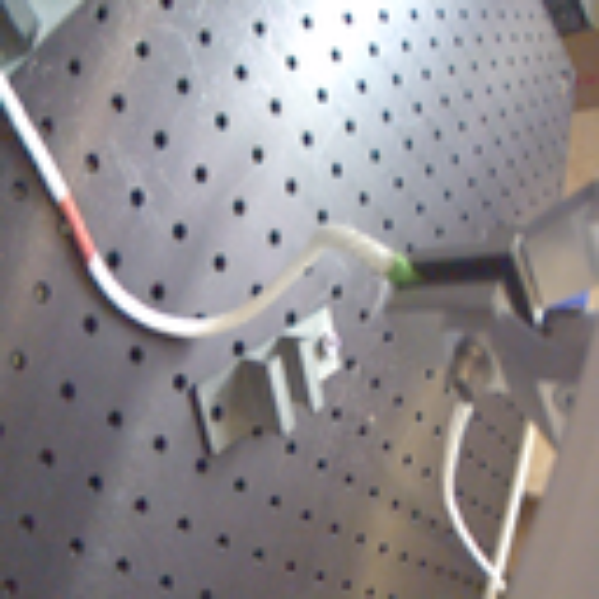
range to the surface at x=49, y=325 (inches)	8
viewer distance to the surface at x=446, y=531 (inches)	15
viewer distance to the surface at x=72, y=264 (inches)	8
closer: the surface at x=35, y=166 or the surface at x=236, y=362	surface at x=35, y=166
